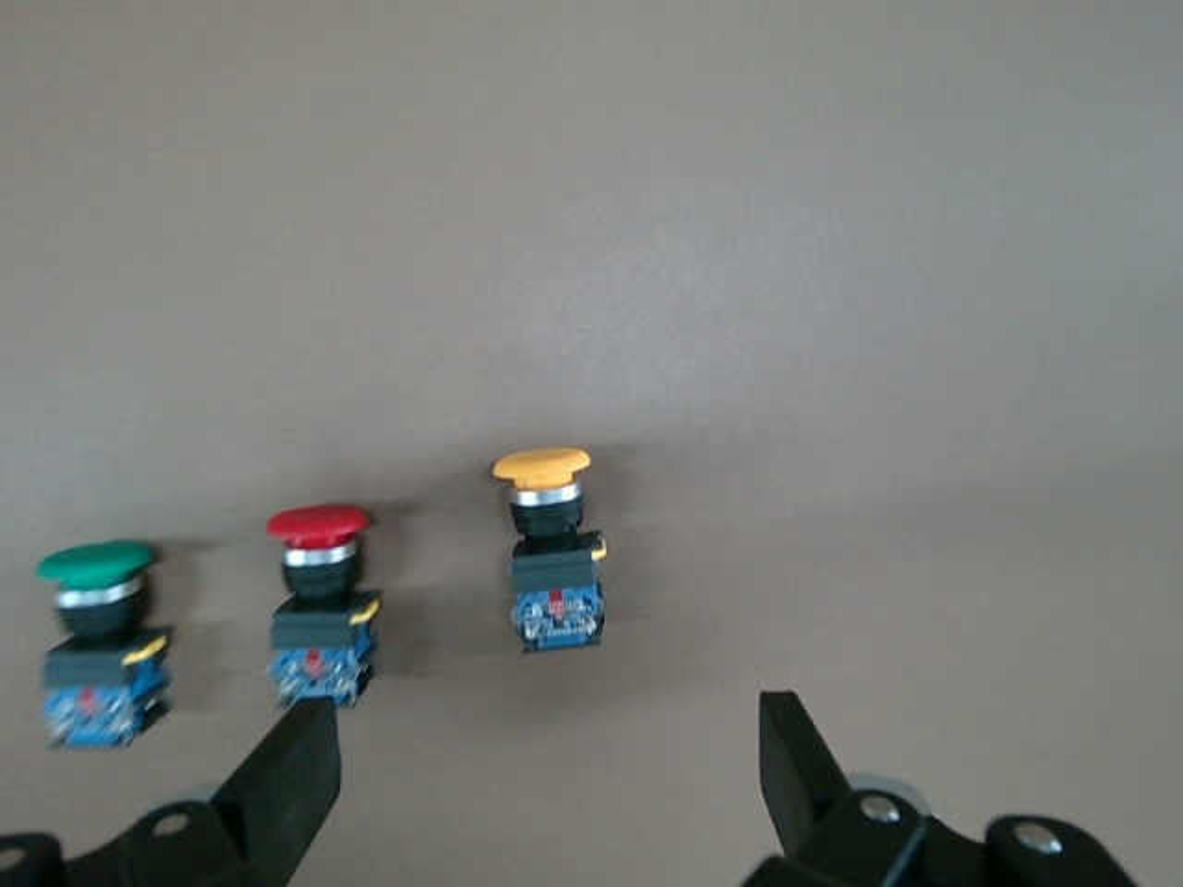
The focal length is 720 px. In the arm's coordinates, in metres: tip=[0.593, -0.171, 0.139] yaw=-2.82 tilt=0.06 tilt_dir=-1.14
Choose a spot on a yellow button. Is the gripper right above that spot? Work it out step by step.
Yellow button: pixel (551, 547)
Going straight down, the gripper lands at: (568, 578)
Gap right in the image ~ -0.007 m
Gap up in the image ~ 0.011 m
Image right, in the arm's axes = (cos(yaw), sin(yaw)) = (cos(-2.82), sin(-2.82)) = (-0.949, -0.316)
Image up, in the arm's axes = (-sin(yaw), cos(yaw)) = (0.316, -0.949)
Move = gap right * image right + gap up * image up = -0.007 * (-0.949, -0.316) + 0.011 * (0.316, -0.949) = (0.010, -0.008) m
Target = tip + move = (0.593, -0.171) + (0.010, -0.008) = (0.603, -0.179) m
Distance to move = sqrt(0.010**2 + (-0.008)**2) = 0.013 m
Lined up (within 0.02 m)? 0.013 < 0.02, so yes
